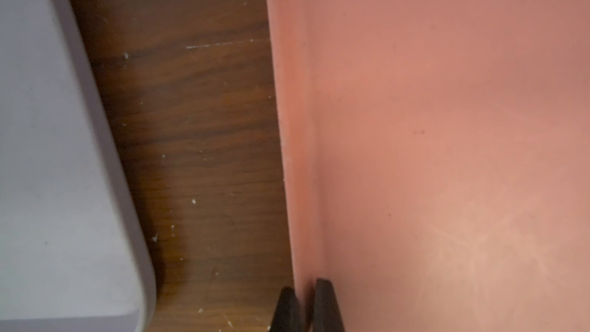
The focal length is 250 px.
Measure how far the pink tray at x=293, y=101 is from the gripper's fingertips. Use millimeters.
63
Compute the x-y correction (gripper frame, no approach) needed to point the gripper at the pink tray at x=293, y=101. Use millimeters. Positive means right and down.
1, -59
